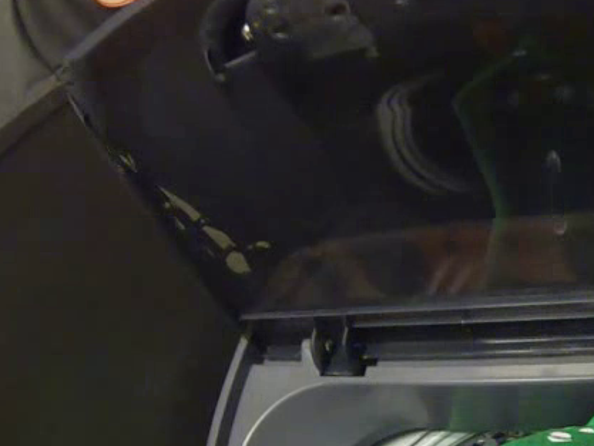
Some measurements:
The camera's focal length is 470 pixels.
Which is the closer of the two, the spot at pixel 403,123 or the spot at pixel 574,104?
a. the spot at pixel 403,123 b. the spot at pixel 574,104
b. the spot at pixel 574,104
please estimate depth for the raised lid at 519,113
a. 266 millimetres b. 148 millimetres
b. 148 millimetres
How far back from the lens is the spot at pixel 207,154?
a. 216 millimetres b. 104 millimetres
a. 216 millimetres
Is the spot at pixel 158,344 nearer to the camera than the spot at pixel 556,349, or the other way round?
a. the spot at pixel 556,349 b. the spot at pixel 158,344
a. the spot at pixel 556,349
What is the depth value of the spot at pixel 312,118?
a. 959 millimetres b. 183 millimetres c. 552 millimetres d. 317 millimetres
b. 183 millimetres
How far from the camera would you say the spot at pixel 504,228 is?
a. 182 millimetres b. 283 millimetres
a. 182 millimetres
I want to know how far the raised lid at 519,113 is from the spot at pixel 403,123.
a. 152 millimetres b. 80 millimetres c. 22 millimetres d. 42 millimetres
d. 42 millimetres
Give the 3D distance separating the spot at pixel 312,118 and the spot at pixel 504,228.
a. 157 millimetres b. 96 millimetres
b. 96 millimetres
